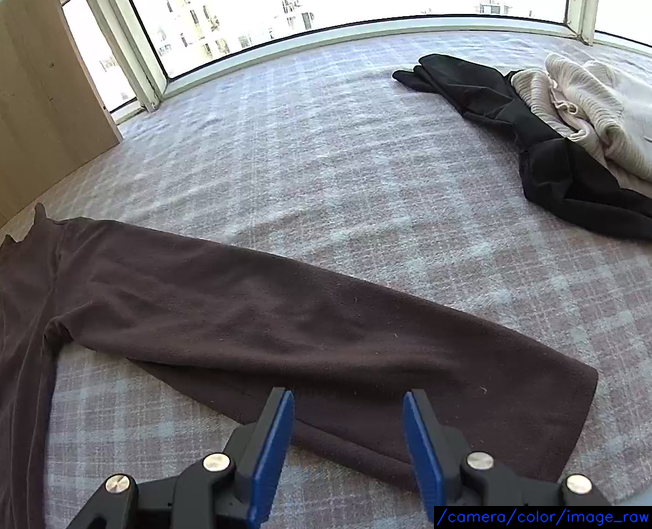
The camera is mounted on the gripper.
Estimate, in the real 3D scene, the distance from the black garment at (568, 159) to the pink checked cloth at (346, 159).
approximately 19.2 centimetres
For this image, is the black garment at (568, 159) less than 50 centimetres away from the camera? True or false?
true
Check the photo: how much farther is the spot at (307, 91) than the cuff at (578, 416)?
approximately 28.5 centimetres
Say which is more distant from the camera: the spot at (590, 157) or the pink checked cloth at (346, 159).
the pink checked cloth at (346, 159)
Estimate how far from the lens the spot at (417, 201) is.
approximately 26.0 centimetres
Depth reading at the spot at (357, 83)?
approximately 40.6 centimetres
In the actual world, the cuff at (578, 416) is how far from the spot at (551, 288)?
approximately 9.0 centimetres
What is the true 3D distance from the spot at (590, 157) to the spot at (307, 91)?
approximately 34.8 centimetres
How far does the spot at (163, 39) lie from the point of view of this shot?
approximately 49.0 centimetres
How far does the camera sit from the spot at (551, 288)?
approximately 19.3 centimetres
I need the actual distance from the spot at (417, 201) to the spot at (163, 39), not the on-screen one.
approximately 58.4 centimetres
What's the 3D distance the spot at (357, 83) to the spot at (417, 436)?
approximately 43.0 centimetres
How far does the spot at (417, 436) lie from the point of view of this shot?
approximately 8.8 centimetres
